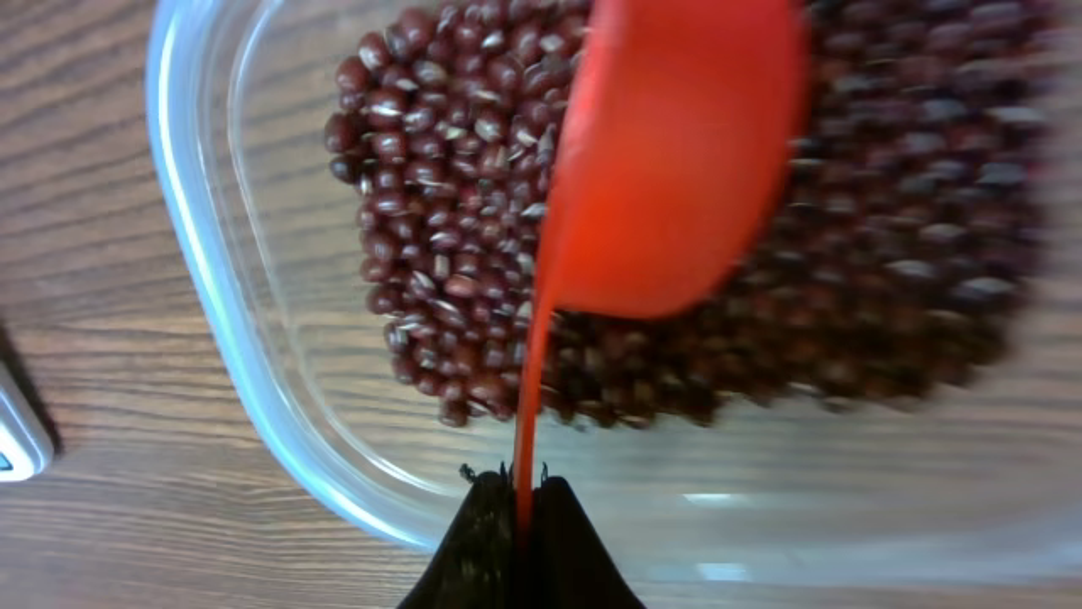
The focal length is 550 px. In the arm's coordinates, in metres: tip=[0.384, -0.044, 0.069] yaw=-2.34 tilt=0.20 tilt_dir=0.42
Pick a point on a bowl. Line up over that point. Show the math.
Bowl: pixel (802, 496)
Where the gripper would land: (564, 405)
Error right in the picture ≈ 0.069 m
Error up in the picture ≈ -0.049 m
Picture right, in the arm's axes = (cos(yaw), sin(yaw)) = (cos(-2.34), sin(-2.34)) = (-0.696, -0.718)
Picture up, in the arm's axes = (-sin(yaw), cos(yaw)) = (0.718, -0.696)
Move = error right * picture right + error up * picture up = 0.069 * (-0.696, -0.718) + (-0.049) * (0.718, -0.696) = (-0.083, -0.015) m
Goal = tip + move = (0.384, -0.044) + (-0.083, -0.015) = (0.301, -0.059) m
Length of the move = sqrt((-0.083)^2 + (-0.015)^2) = 0.084 m
Already lined up (within 0.02 m)? 0.084 >= 0.02, so no
